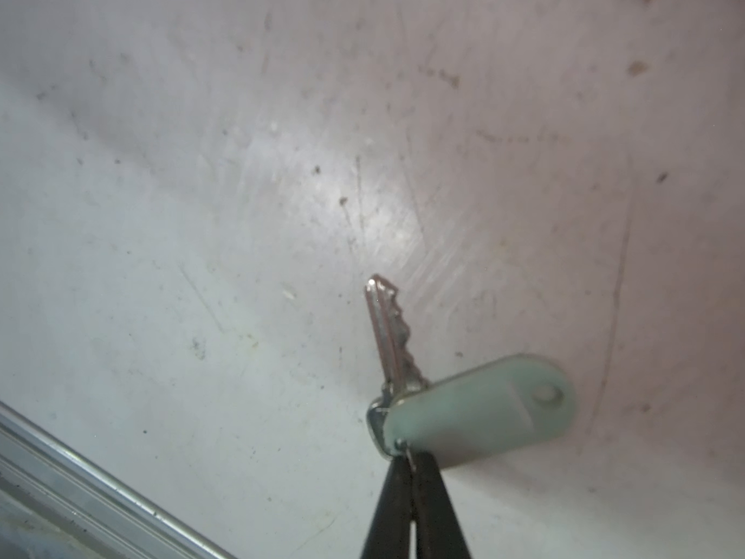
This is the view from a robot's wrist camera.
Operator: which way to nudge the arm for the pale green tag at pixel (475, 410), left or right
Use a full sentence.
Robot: With the gripper as reference, the pale green tag at pixel (475, 410) sits to the right.
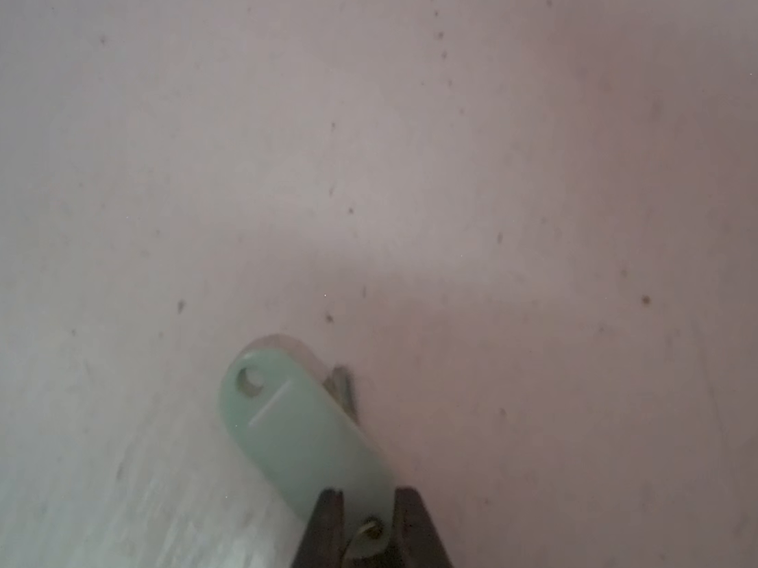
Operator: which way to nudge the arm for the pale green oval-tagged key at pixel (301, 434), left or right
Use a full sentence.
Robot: With the gripper as reference, the pale green oval-tagged key at pixel (301, 434) sits to the left.
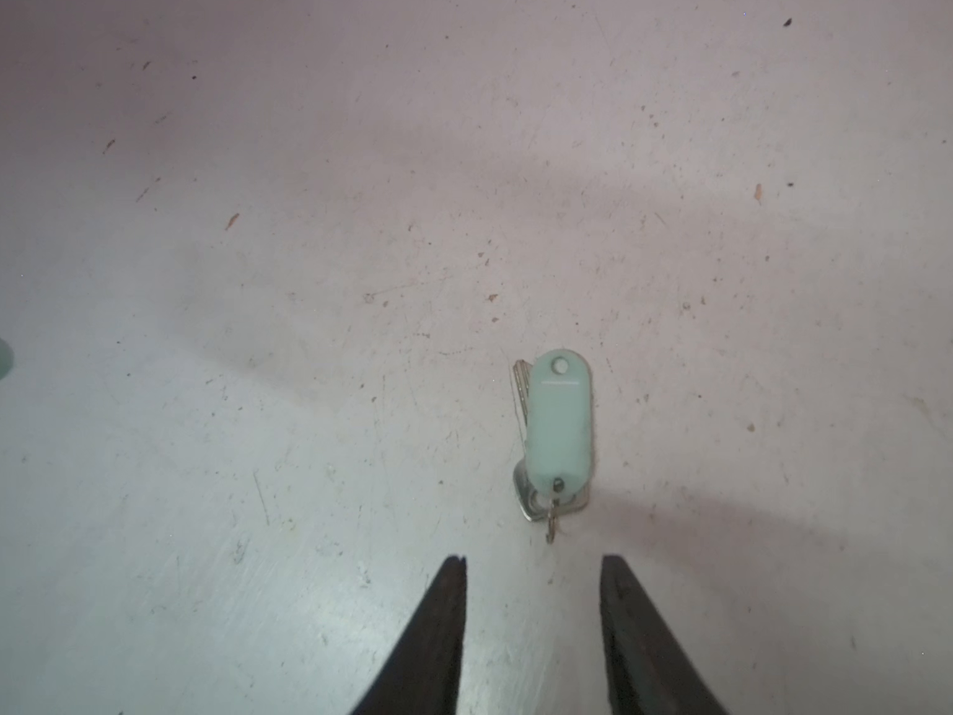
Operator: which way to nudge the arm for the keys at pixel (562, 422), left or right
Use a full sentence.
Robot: With the gripper as reference, the keys at pixel (562, 422) sits to the right.
